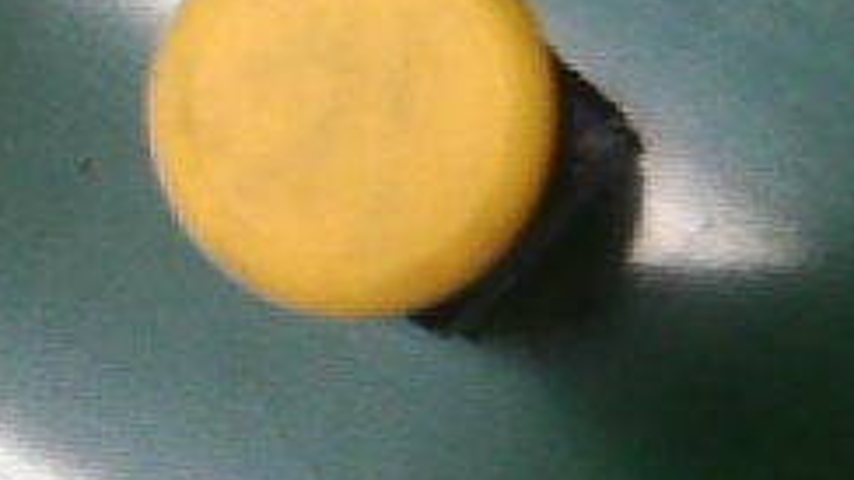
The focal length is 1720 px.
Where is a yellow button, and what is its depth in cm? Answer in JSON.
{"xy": [351, 99], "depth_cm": 13.1}
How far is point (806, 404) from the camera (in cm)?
22.6
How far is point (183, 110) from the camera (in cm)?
13.3
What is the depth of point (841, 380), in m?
0.23
